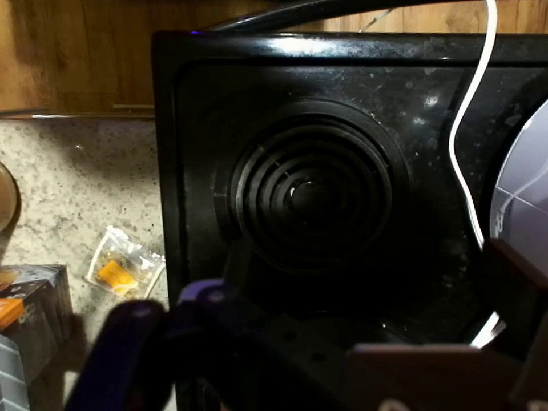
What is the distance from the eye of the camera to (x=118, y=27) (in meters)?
1.244

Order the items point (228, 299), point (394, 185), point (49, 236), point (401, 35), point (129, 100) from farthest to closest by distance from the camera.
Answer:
point (129, 100), point (49, 236), point (394, 185), point (401, 35), point (228, 299)

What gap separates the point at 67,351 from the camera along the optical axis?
499 mm

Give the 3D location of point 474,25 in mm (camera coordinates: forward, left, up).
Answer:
(1163, -562, 507)

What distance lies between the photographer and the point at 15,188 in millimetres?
451

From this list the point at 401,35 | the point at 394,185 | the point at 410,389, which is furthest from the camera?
the point at 394,185

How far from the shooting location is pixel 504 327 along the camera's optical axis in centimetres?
41.4

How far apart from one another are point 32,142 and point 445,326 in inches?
18.55

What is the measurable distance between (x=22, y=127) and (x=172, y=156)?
172 mm

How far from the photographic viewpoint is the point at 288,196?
0.394 metres

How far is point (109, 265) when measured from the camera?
467mm

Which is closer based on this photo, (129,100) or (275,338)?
(275,338)

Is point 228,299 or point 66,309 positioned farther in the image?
point 66,309

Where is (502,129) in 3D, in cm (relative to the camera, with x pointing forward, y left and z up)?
(38.1, -21.1, 7.0)

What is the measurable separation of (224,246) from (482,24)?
1.123m

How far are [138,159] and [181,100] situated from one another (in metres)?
0.095

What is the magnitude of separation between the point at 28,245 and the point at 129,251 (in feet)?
0.366

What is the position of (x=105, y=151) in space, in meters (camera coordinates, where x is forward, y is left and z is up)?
(0.440, 0.174, 0.056)

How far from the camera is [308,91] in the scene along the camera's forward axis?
37.6 centimetres

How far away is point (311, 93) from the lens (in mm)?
377

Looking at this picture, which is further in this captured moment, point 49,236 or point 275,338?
point 49,236

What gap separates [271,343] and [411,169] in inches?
13.28

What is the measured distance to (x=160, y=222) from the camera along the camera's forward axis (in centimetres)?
45.7
